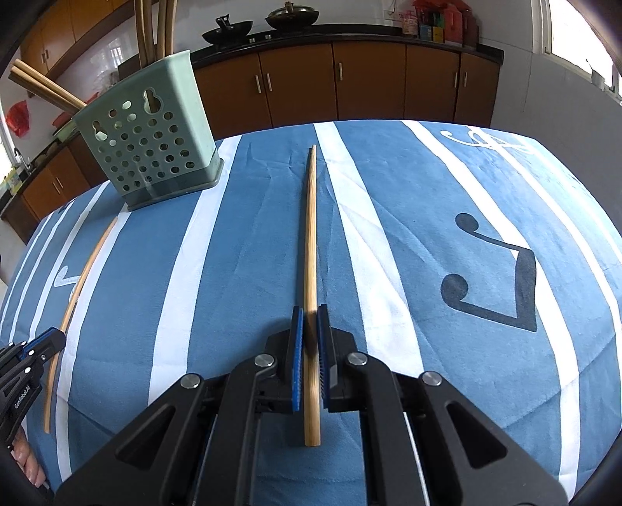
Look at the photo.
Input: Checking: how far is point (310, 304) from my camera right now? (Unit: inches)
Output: 5.2 in or so.
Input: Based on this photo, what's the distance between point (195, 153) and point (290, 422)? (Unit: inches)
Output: Roughly 9.0 in.
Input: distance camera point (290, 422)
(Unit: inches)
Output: Estimated at 3.8 in.
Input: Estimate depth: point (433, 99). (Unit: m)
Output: Looks like 1.106 m.
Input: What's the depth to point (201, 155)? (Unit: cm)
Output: Maybe 20.2 cm.
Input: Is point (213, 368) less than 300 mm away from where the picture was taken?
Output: yes
